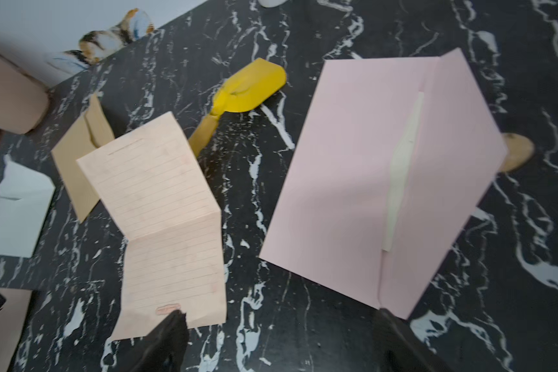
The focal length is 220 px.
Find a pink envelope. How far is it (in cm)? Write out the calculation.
Pixel: (364, 174)
Endpoints: (351, 297), (433, 57)
Apparent span = √((433 − 351)² + (297 − 57)²) = 254 px
True span ≈ 22.2 cm
Distance from the camera = focal length × true span ÷ apparent span = 220 × 22.2 ÷ 254 = 19.2 cm
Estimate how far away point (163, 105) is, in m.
0.34
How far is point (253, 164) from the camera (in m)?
0.25
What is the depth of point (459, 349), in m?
0.14
